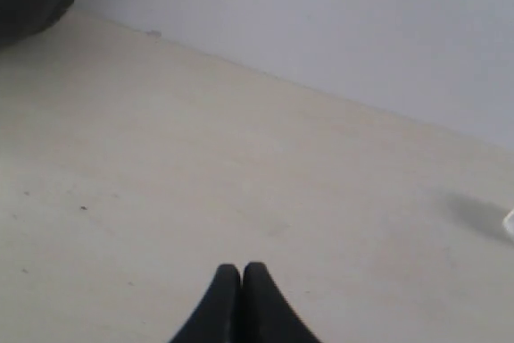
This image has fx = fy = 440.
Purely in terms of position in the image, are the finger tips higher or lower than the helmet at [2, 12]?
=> The finger tips are lower in the image.
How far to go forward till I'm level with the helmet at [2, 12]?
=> 13.8 in along the approach axis.
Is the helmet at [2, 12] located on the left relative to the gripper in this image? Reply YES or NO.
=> YES
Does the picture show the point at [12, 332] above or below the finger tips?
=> The point at [12, 332] appears below the finger tips in the picture.
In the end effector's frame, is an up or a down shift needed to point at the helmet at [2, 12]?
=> Move the gripper up.
